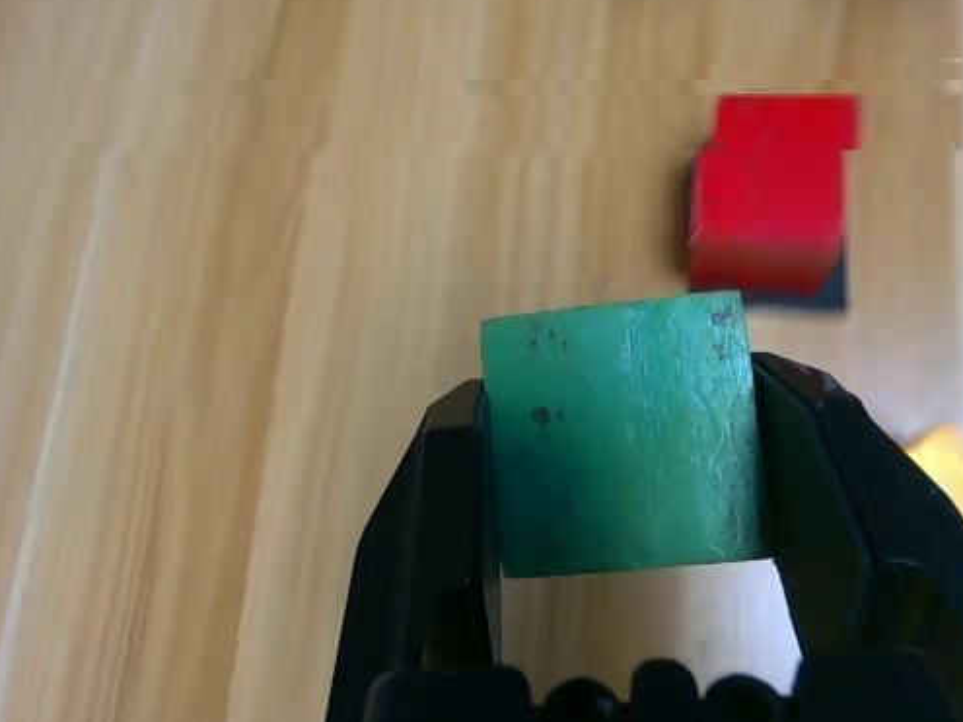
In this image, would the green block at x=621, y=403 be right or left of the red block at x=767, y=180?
Left
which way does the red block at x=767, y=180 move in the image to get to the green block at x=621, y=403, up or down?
Down
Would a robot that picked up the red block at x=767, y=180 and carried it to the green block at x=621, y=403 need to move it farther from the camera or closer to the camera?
Closer
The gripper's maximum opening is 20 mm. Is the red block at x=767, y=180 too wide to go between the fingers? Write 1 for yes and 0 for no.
1
